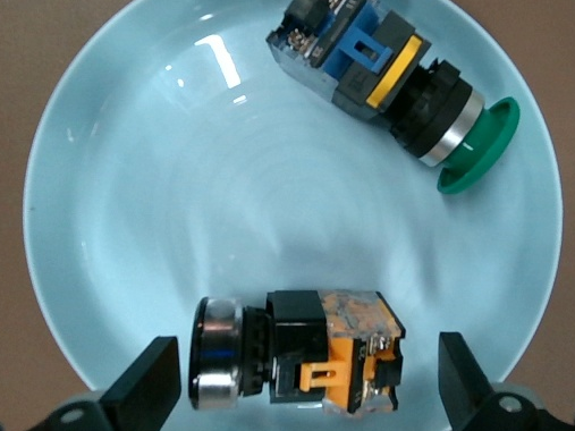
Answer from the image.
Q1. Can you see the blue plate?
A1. Yes

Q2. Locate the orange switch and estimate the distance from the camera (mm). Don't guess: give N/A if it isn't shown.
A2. (x=296, y=355), 137 mm

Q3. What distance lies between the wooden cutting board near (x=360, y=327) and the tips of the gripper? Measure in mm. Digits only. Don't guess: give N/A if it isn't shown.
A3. N/A

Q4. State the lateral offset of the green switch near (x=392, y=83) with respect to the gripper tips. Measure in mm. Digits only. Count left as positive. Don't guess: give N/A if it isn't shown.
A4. -26

